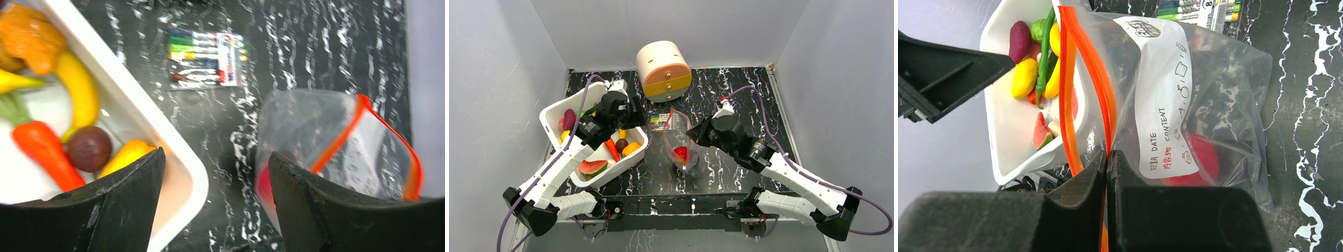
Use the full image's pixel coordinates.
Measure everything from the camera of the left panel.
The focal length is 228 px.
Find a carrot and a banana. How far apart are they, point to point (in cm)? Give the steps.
Carrot: at (45, 152), depth ≈ 28.0 cm
Banana: at (79, 89), depth ≈ 29.5 cm
Offset in the image plane ≈ 8.8 cm
Depth offset = 29.5 − 28.0 = 1.5 cm
Total distance = √(offset in the image plane² + depth offset²) = √(8.8² + 1.5²) = 8.9 cm
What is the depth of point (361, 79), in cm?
53.7
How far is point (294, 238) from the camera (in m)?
0.098
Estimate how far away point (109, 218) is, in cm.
7.9
